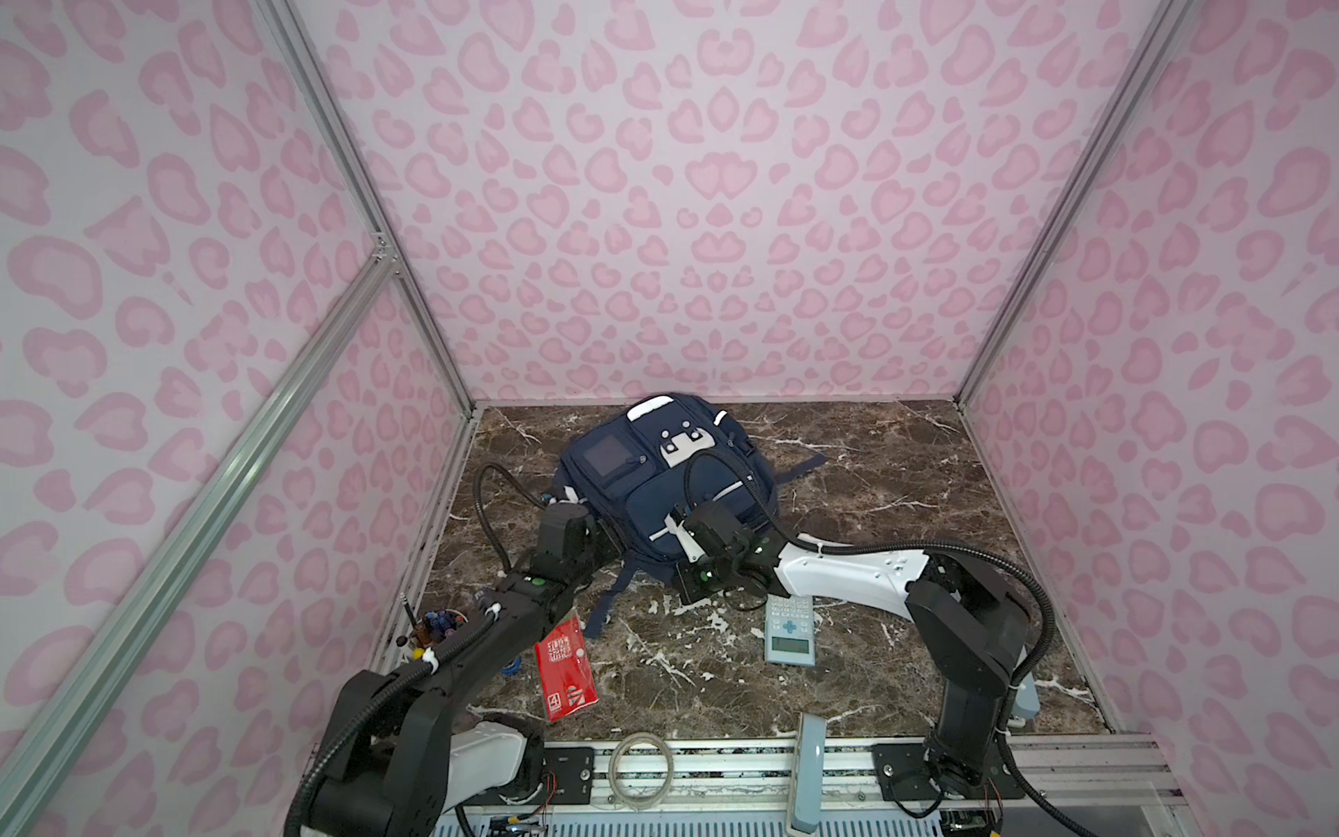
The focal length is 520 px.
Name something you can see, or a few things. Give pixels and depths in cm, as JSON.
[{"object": "grey-blue bar on rail", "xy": [813, 728], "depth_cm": 75.6}, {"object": "aluminium frame strut", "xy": [247, 449], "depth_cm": 63.9}, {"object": "coiled white cable", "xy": [611, 764], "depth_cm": 73.9}, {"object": "aluminium base rail", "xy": [708, 773], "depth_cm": 76.1}]
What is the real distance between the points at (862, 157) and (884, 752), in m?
0.939
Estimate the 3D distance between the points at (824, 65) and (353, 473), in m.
0.991
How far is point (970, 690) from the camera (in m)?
0.502
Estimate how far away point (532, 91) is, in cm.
79.5
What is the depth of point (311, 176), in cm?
77.5
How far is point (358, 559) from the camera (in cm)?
89.7
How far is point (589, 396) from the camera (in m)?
1.265
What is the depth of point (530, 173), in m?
0.883
